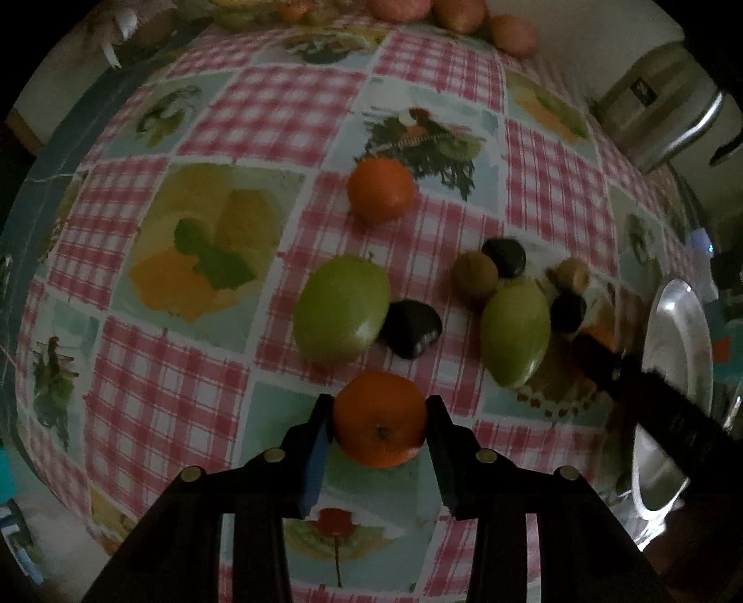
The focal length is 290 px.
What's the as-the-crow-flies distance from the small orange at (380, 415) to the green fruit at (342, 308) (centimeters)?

About 4.6 cm.

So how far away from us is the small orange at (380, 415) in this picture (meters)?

0.099 m from the camera.

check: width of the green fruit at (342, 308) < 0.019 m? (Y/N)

N.

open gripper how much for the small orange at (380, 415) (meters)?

I'd say 0.035 m.

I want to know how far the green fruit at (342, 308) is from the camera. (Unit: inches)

Somewhere near 4.6 in.

